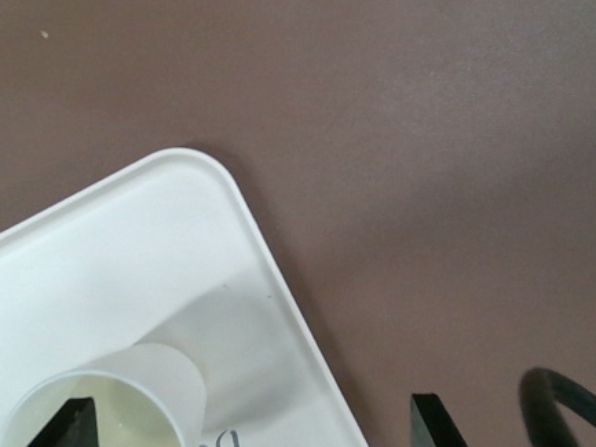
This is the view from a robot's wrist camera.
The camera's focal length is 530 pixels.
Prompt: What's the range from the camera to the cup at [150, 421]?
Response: ~11.0 in

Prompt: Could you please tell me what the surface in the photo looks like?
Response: A plain brown, smooth surface.

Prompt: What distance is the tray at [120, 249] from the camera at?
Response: ~11.1 in

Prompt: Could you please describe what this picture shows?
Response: A white cup rests on a white tray with a raised rim, set on a brown surface, with dark gripper fingertips and a curved black cable-like object near the bottom edge.

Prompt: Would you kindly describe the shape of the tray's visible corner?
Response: The tray's visible corner is rounded.

